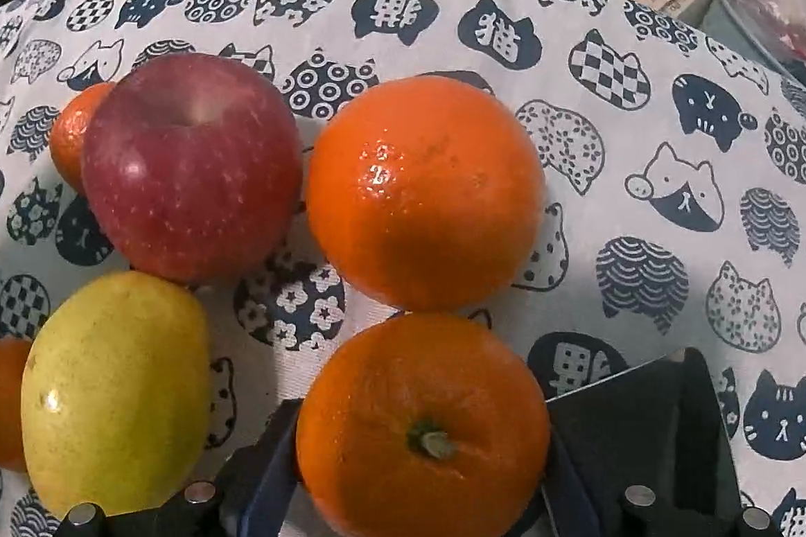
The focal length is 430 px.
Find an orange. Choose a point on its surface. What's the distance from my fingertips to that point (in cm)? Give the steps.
Where the fingertips would meet: pixel (421, 421), depth ≈ 12.9 cm
Orange: pixel (426, 175), depth ≈ 9.5 cm
Ahead = object depth - fingertip depth = 9.5 - 12.9 = -3.4 cm
Right of the fingertips ≈ 0.1 cm
Down from the fingertips ≈ -6.6 cm
Distance = √(ahead² + right² + down²) = √((-3.4)² + 0.1² + (-6.6)²) = 7.4 cm
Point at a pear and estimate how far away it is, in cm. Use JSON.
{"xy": [114, 391], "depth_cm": 8.0}
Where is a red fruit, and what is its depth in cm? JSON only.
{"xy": [191, 166], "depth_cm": 8.9}
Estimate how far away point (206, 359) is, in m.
0.112
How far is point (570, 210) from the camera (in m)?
0.148
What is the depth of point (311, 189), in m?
0.108
